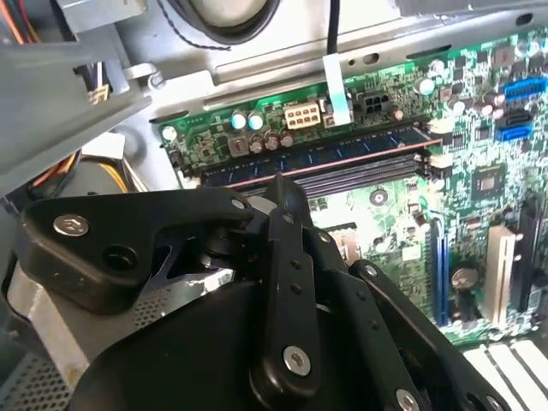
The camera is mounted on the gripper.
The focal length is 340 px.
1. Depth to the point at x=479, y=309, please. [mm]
The distance between the lens and the point at x=479, y=309 is 269 mm.
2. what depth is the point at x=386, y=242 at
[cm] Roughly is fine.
Seen from the camera, the point at x=386, y=242 lies at a depth of 24 cm.
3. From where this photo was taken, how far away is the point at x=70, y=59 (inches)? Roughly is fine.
The point at x=70, y=59 appears at a camera distance of 5 in.
